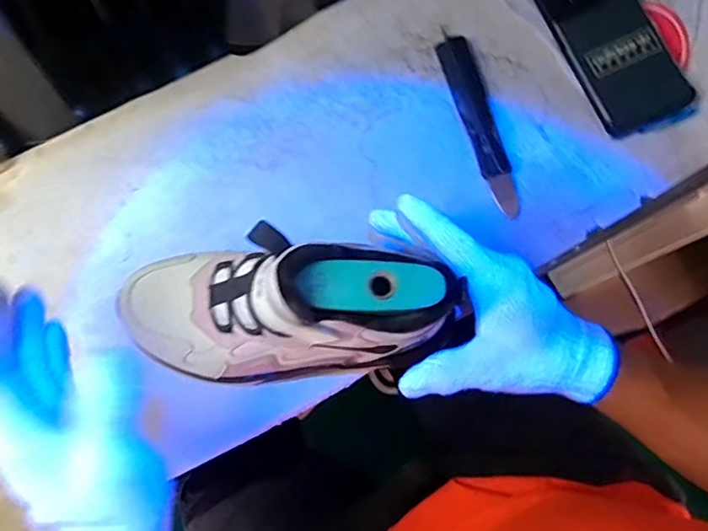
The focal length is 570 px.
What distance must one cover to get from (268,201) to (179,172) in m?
0.08

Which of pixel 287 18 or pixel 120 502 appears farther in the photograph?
pixel 287 18

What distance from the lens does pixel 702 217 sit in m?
0.70

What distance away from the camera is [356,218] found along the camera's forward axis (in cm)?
47.8

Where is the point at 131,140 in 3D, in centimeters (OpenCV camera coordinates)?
(-19.0, -10.7, 48.4)

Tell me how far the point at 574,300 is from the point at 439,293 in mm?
875

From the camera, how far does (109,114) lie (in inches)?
19.21

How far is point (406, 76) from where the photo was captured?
0.51 m

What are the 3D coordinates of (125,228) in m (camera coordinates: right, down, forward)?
(-0.190, -0.030, 0.472)

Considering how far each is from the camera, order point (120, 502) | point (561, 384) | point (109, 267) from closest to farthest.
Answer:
point (120, 502), point (561, 384), point (109, 267)

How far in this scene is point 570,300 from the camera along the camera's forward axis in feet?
3.69

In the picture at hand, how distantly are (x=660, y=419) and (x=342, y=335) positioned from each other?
0.25m

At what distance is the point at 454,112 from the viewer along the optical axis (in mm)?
503

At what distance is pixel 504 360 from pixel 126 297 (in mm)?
271

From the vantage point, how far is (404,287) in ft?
1.09

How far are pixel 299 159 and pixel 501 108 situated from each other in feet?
0.59

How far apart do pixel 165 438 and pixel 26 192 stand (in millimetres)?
235

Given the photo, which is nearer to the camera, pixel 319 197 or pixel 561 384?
pixel 561 384

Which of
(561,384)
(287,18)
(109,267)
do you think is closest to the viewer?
(561,384)

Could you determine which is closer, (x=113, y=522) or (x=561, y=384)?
(x=113, y=522)

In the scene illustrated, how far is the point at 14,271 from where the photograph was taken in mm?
460

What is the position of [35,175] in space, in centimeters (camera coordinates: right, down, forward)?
(-26.7, -7.5, 47.8)

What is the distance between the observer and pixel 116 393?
297 mm
